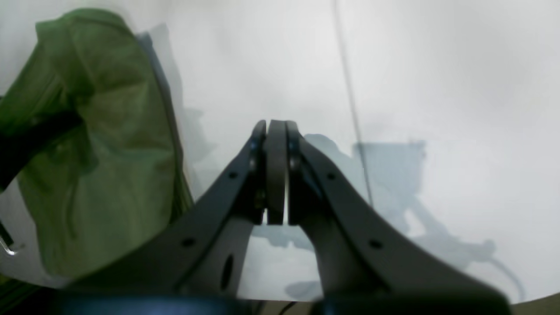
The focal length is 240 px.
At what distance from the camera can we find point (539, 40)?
119mm

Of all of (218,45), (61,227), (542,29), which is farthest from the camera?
(61,227)

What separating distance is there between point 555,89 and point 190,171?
240mm

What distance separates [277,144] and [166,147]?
0.147 meters

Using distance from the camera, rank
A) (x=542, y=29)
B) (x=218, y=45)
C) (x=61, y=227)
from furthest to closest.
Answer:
(x=61, y=227) > (x=218, y=45) > (x=542, y=29)

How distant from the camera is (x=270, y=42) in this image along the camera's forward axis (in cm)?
15.9

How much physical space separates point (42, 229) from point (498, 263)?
0.469 m

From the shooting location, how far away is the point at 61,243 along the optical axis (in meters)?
0.293

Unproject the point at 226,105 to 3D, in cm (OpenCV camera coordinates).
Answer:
(-4.0, -3.9, 18.0)

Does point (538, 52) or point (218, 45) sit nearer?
point (538, 52)

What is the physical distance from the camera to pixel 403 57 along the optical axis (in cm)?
13.9

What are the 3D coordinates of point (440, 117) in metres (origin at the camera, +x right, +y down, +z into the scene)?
(0.094, -0.024, 0.140)

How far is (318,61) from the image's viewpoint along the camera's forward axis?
0.153m

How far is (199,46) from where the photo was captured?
0.574ft

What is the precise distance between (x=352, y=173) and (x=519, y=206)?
0.319ft

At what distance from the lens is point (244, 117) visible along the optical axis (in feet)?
0.583

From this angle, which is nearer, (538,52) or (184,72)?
(538,52)

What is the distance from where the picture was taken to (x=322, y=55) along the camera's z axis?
0.152m

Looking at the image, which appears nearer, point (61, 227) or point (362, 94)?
point (362, 94)

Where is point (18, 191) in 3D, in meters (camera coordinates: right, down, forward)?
(-0.333, 0.043, 0.299)

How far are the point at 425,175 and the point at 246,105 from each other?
12.9cm

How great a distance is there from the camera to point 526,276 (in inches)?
5.84

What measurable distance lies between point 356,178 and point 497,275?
0.358 ft
